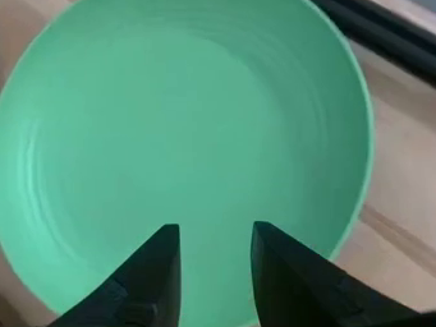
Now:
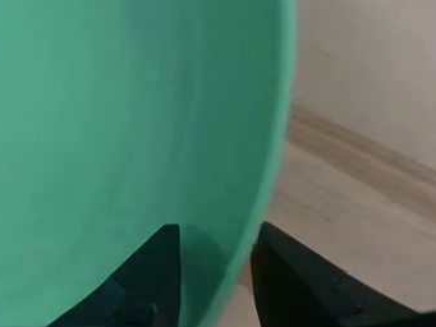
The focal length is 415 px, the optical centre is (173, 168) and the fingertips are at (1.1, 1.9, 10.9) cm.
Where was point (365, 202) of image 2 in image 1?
[395, 256]
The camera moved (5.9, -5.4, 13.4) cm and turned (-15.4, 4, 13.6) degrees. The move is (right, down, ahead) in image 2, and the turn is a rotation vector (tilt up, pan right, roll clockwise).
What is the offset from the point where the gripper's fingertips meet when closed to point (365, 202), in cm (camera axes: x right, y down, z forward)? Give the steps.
In image 1: (395, 256)
Lens distortion: small
Without the rotation = (395, 256) rotated by (15.4, -4, -13.6) degrees = (359, 94)
Parallax in y = 94 − 202 = -108 px
Pixels from centre = 94 − 168 = -74 px
Depth = (focal length × move down − pixels from centre × move ahead) ÷ parallax = (415 × (-5.4) − (-74) × 13.4) ÷ (-108) = (-2241 − (-991.6)) ÷ (-108) = -1249.4 ÷ (-108) = 11.6 cm
Right of the camera = (x − centre x) × depth ÷ focal length = (365 − 173) × 11.6 ÷ 415 = 5.4 cm
Down from the camera = (y − centre y) × depth ÷ focal length = (202 − 168) × 11.6 ÷ 415 = 1.0 cm
From the fingertips = (right, down, depth) − fingertips = (5.4, 1.0, 11.6) − (1.1, 1.9, 10.9) = (4.3, -0.9, 0.7) cm
Between the fingers? maybe
